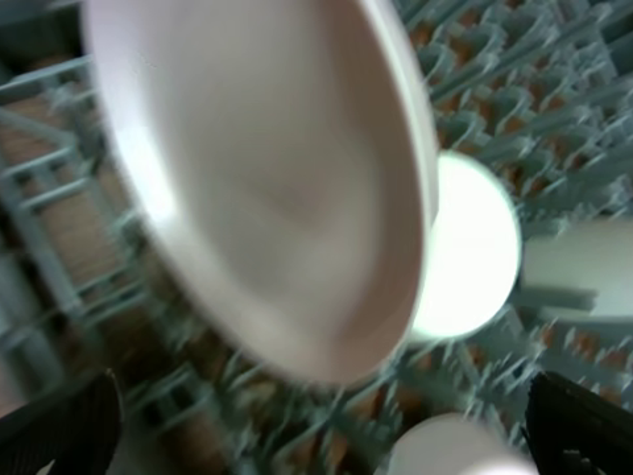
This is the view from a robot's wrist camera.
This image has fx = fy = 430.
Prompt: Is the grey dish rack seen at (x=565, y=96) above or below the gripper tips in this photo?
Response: In the photo, the grey dish rack seen at (x=565, y=96) is above the gripper tips.

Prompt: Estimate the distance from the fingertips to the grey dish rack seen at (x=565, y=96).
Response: I'd put it at 36.5 centimetres.

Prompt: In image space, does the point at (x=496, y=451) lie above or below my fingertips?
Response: In the image, the point at (x=496, y=451) is below the fingertips.

